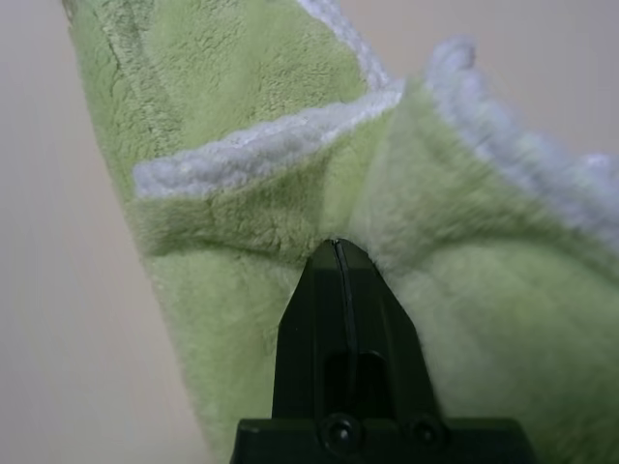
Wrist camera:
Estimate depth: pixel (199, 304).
around 12.0 centimeters
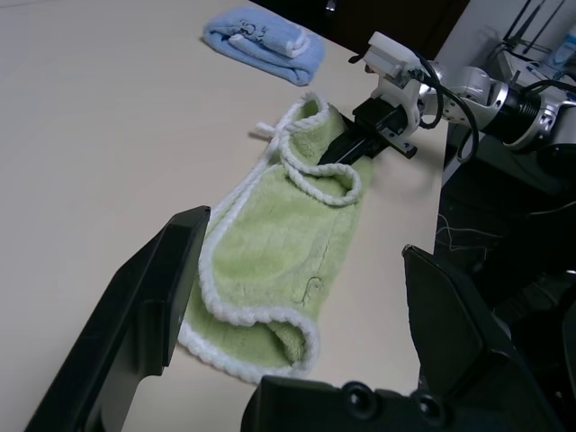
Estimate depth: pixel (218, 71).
around 46.9 centimeters
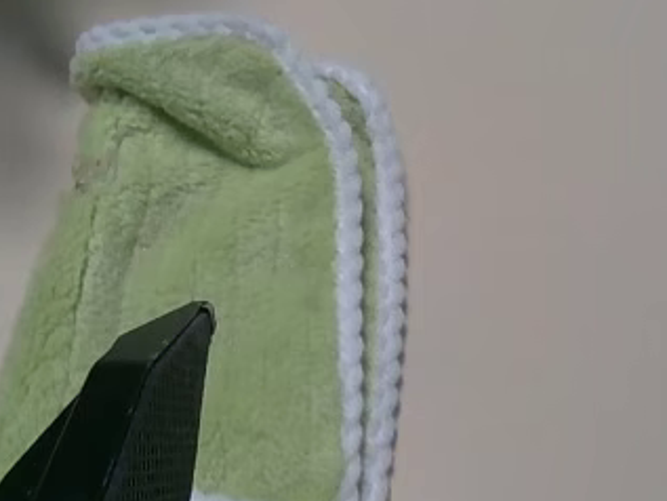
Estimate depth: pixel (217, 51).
around 27.2 centimeters
